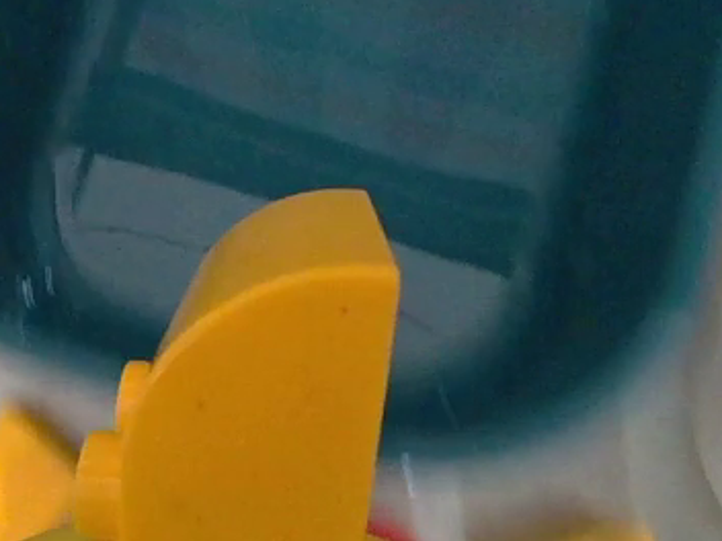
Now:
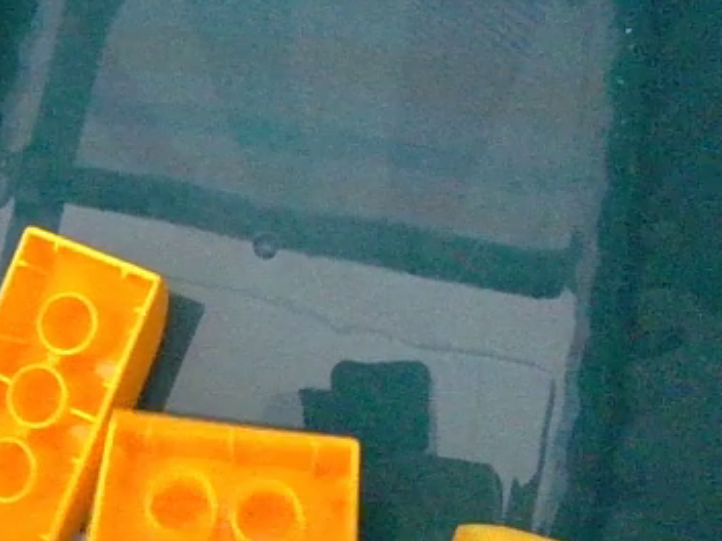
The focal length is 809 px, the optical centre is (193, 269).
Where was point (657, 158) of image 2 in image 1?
out of view
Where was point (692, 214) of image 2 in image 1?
out of view
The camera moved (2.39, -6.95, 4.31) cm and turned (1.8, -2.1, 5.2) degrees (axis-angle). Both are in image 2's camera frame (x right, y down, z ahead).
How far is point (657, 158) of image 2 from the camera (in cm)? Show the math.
In image 1: out of view, so can't triangulate
Depth by eye: about 15.1 cm
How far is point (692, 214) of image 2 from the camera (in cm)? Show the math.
In image 1: out of view, so can't triangulate
Depth by eye: about 13.4 cm
